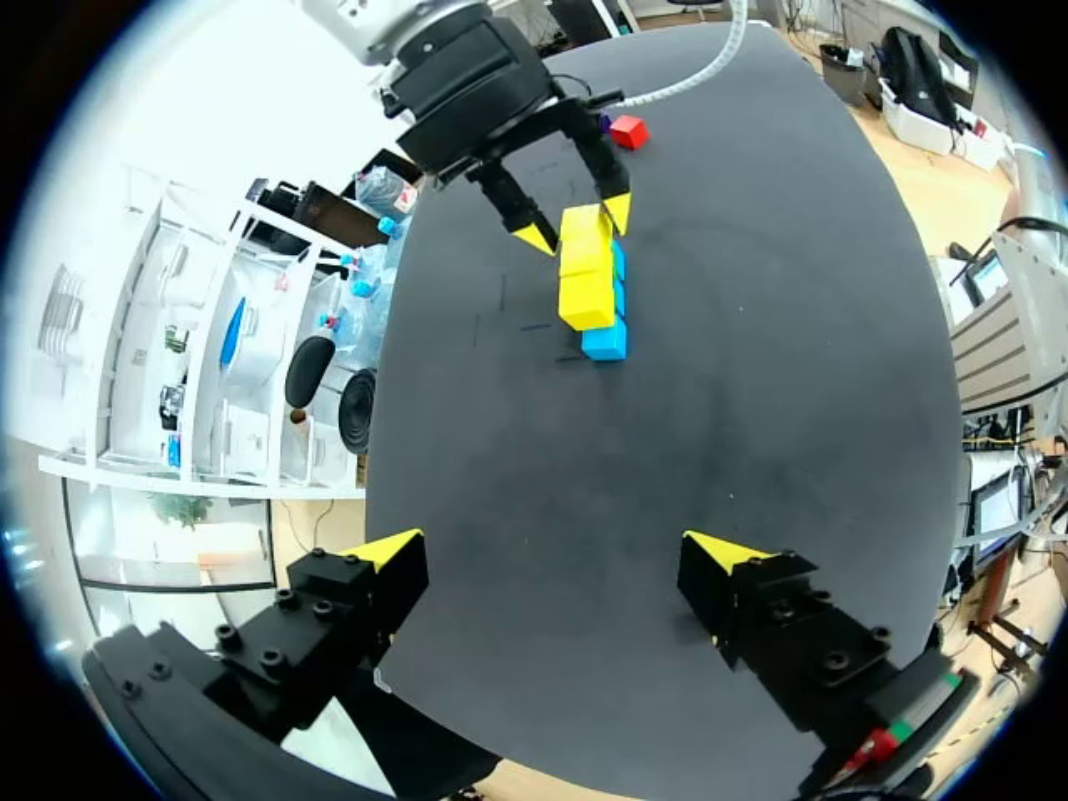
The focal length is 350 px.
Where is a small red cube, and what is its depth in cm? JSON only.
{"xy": [628, 132], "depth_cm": 29.6}
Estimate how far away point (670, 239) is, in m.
0.292
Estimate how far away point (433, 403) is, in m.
0.396
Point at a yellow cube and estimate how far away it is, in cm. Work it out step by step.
Pixel: (588, 296)
Endpoints: (586, 274), (586, 329)
Span in pixels = 329 - 274 = 55 px
True span ≈ 3.8 cm
Depth = focal length × true span / span in pixels = 350 × 3.8 / 55 = 24.2 cm
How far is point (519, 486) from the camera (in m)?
0.327
